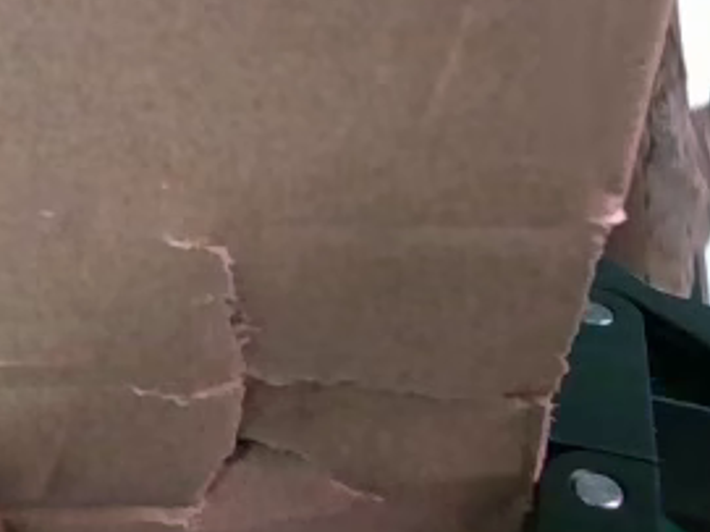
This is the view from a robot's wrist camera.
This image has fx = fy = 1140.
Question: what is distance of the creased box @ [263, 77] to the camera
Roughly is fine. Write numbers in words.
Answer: Three inches.

